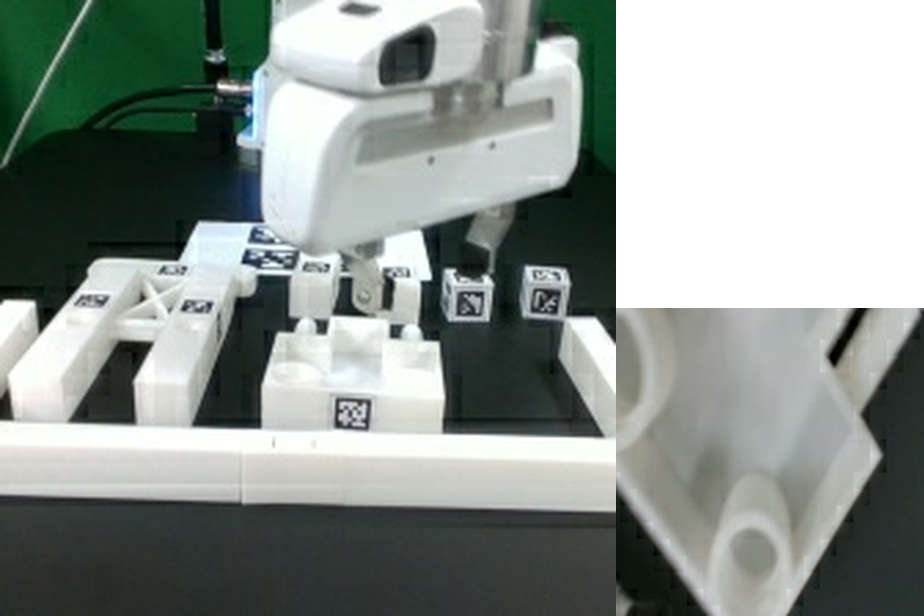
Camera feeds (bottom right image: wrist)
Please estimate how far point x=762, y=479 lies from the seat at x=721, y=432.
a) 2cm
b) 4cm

a

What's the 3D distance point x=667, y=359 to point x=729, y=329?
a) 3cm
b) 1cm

a

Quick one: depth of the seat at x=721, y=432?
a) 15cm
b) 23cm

a

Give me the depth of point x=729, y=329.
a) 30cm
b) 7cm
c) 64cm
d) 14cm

d

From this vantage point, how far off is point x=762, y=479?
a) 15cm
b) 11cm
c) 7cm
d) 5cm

a

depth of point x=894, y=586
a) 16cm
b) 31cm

a

